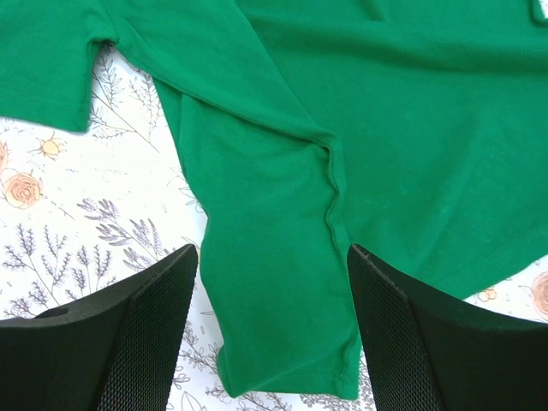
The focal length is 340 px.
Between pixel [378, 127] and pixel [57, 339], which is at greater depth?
Pixel [378, 127]
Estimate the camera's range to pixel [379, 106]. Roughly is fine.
25 cm
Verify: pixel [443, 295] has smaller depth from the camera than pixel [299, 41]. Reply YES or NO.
YES
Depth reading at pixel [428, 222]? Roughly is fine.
24 cm
